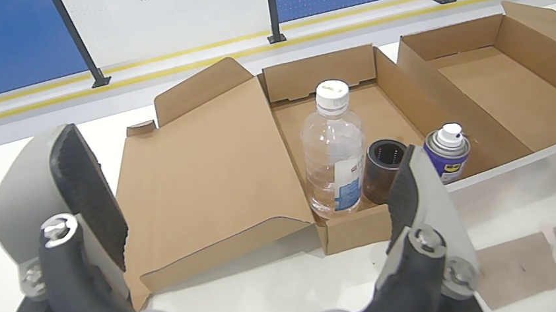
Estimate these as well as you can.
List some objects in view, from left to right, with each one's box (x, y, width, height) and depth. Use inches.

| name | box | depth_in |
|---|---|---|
| open cardboard box | [117, 46, 337, 263] | 16.8 |
| clear plastic bottle | [301, 80, 64, 138] | 12.1 |
| black cylindrical part | [364, 139, 42, 65] | 15.1 |
| blue spray can | [424, 123, 47, 61] | 12.7 |

